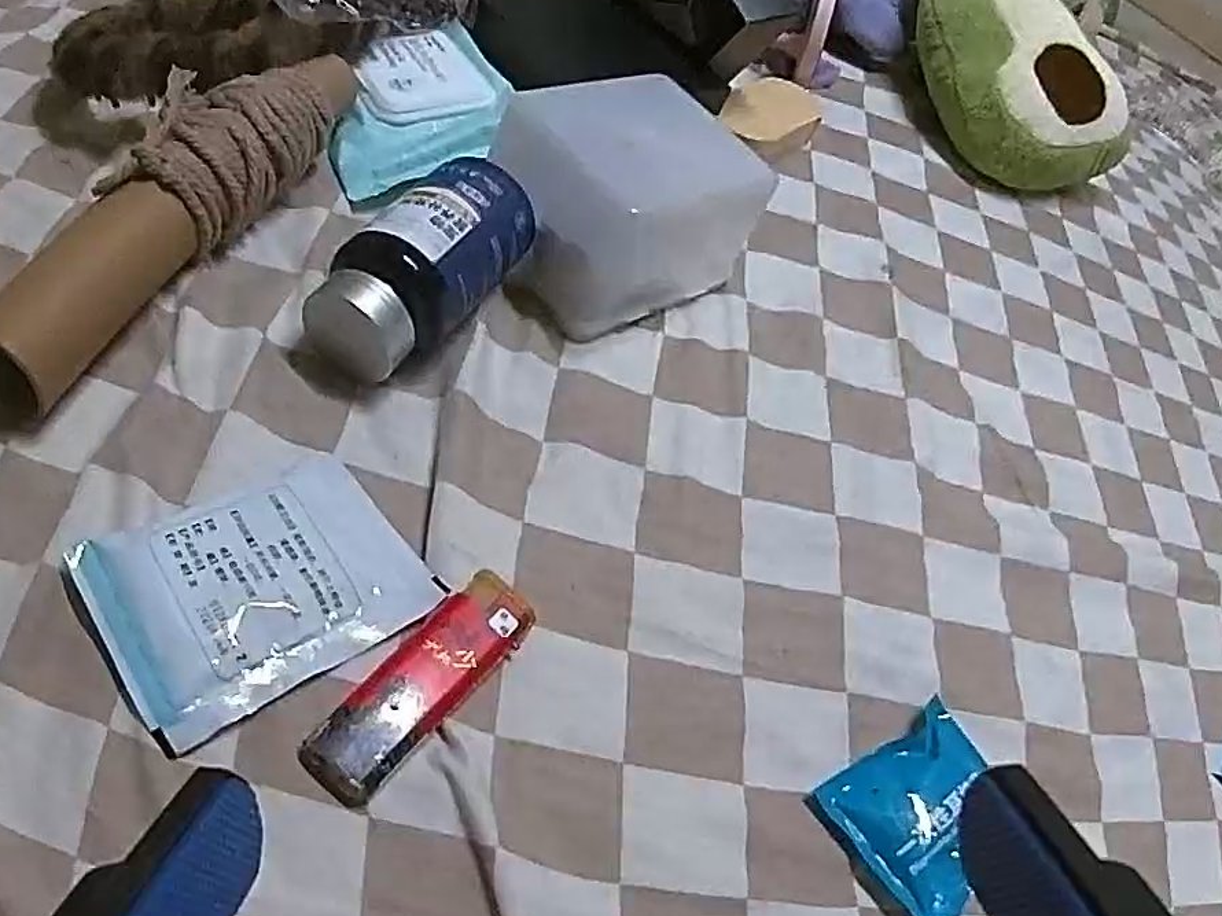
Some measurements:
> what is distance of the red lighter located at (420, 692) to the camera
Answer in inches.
9.1 inches or so.
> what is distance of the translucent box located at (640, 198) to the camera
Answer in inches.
11.6 inches or so.
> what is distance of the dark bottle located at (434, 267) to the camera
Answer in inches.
10.8 inches or so.
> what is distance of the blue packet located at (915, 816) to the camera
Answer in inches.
9.8 inches or so.
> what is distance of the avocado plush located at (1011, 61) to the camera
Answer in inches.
17.4 inches or so.
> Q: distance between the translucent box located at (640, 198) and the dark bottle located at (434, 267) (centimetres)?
Straight line: 8.1 centimetres.
